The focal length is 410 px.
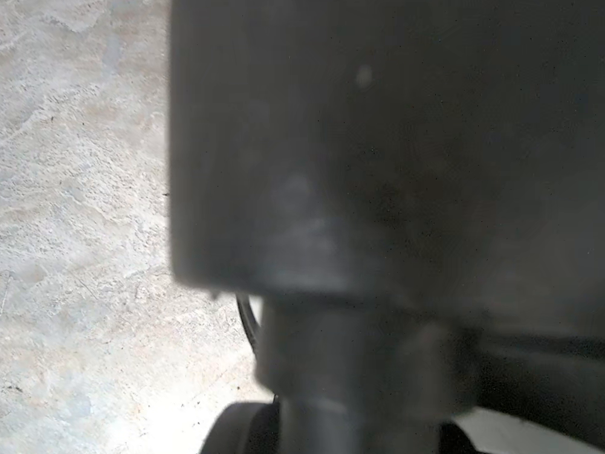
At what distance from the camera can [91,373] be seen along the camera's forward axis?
0.26m

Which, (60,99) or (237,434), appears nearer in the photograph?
(237,434)

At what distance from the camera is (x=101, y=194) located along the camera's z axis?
0.890 feet

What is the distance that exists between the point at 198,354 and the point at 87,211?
0.11 metres

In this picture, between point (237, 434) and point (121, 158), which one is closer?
point (237, 434)

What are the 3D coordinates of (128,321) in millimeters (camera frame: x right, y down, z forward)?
(-108, 56, 260)

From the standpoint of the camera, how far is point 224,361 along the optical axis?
0.826 feet

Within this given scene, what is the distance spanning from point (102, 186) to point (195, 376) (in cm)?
12.8

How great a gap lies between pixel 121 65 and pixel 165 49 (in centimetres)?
3.0

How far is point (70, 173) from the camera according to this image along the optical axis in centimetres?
27.5

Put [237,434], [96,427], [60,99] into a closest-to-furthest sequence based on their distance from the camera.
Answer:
1. [237,434]
2. [96,427]
3. [60,99]

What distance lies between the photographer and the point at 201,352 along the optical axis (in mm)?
254

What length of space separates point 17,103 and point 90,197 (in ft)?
0.26

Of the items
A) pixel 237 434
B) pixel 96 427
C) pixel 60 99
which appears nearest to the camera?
pixel 237 434

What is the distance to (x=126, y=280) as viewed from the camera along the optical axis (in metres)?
0.26

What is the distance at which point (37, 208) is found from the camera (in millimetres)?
275

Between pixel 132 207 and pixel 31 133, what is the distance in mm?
83

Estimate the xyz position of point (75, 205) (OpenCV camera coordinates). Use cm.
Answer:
(-14.5, -1.2, 27.2)

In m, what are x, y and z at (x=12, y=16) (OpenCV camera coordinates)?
(-0.194, -0.132, 0.291)

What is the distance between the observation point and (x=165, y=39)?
0.28 m

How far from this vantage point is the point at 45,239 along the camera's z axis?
10.70 inches

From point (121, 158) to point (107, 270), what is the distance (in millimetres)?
68
